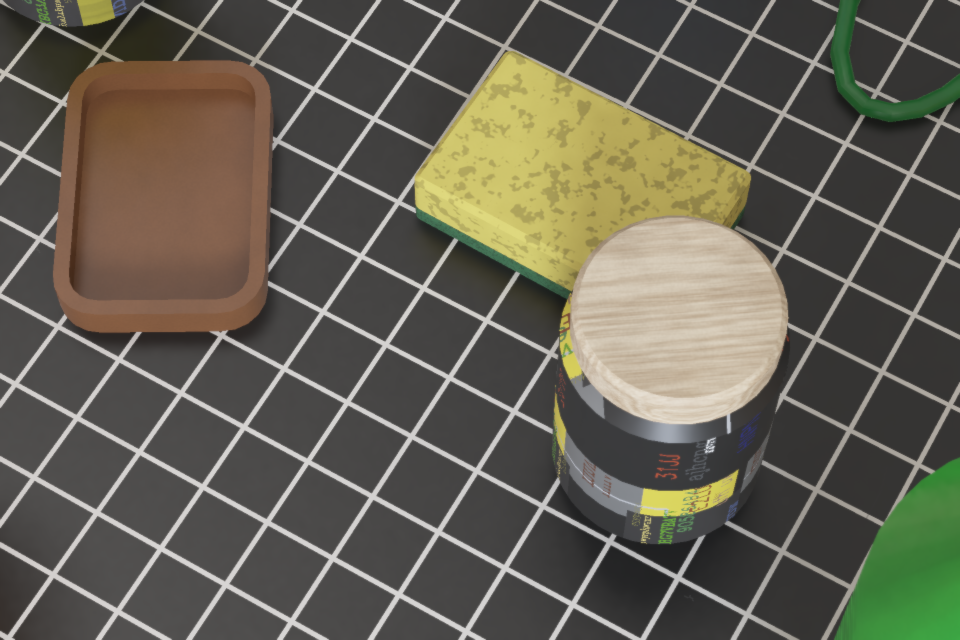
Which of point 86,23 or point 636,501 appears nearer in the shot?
point 636,501

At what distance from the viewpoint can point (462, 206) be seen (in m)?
0.78

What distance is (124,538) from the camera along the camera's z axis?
2.464 feet

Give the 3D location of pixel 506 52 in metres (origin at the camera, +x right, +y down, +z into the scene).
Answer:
(0.009, -0.091, 0.807)

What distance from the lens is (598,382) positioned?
0.67 metres

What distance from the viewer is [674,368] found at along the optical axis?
665 mm

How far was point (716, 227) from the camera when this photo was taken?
68.6cm

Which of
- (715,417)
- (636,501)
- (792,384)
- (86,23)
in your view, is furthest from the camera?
(86,23)

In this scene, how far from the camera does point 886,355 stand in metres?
0.78

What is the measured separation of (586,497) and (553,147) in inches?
4.89

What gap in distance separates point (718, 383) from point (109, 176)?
0.25 meters

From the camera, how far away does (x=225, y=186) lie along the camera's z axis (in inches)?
31.77

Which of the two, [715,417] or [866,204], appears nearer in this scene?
[715,417]

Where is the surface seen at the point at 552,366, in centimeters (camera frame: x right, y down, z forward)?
(2.4, 1.5, 77.9)

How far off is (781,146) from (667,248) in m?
0.15

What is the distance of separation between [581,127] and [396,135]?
0.226 feet

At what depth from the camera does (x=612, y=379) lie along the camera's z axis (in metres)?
0.66
